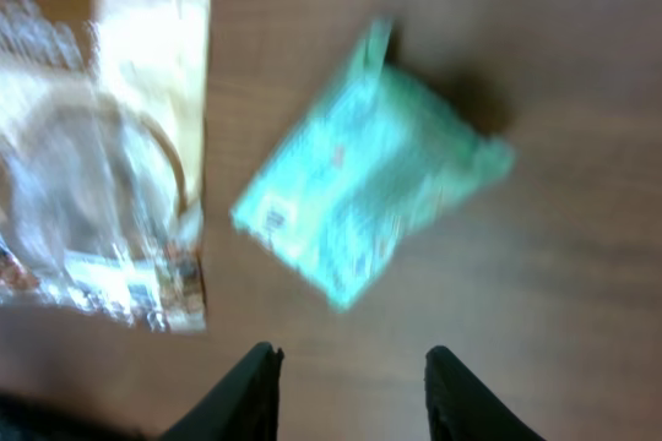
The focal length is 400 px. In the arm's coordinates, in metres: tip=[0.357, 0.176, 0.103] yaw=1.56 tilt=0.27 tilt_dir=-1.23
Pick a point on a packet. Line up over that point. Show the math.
Packet: pixel (380, 159)
Spot straight below the gripper: (411, 210)
Offset right in the picture: about -0.013 m
Offset up in the picture: about 0.021 m
Picture right, in the arm's axes = (cos(yaw), sin(yaw)) = (cos(1.56), sin(1.56)) = (0.011, 1.000)
Picture up, in the arm's axes = (-sin(yaw), cos(yaw)) = (-1.000, 0.011)
Move = offset right * picture right + offset up * picture up = -0.013 * (0.011, 1.000) + 0.021 * (-1.000, 0.011) = (-0.021, -0.013) m
Target = tip + move = (0.357, 0.176) + (-0.021, -0.013) = (0.336, 0.163) m
Distance to move = sqrt((-0.021)^2 + (-0.013)^2) = 0.025 m
Already lined up (within 0.02 m)? 0.025 >= 0.02, so no
